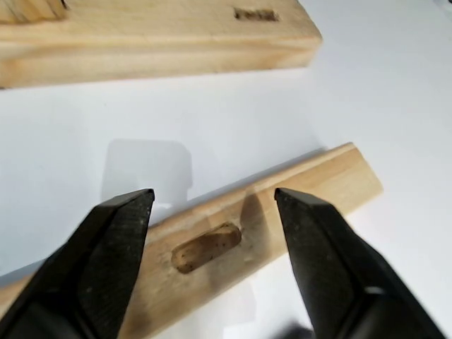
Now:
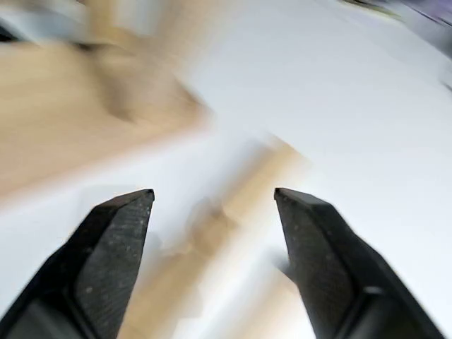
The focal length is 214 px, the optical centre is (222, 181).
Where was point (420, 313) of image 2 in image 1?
on the gripper
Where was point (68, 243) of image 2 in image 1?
on the gripper
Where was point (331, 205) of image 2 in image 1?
on the gripper
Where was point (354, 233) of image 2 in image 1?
on the gripper
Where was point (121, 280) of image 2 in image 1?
on the gripper
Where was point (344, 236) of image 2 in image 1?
on the gripper
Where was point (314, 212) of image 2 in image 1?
on the gripper
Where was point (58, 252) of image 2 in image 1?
on the gripper
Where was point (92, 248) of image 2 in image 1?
on the gripper
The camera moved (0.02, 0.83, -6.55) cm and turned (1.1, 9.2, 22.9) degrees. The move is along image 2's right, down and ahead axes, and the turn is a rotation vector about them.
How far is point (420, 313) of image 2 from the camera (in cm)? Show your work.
Same point in image 1: it moves with the camera, so can't triangulate
Depth ≈ 5.1 cm
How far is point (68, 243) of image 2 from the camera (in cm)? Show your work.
Same point in image 1: it moves with the camera, so can't triangulate
Depth ≈ 5.9 cm
